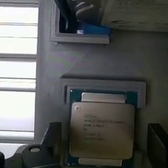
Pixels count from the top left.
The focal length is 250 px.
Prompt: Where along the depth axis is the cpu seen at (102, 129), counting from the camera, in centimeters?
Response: Around 16 centimeters

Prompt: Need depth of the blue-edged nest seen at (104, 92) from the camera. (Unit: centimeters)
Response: Around 17 centimeters

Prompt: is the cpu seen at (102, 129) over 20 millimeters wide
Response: Yes

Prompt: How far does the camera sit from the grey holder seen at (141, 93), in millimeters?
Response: Around 164 millimeters

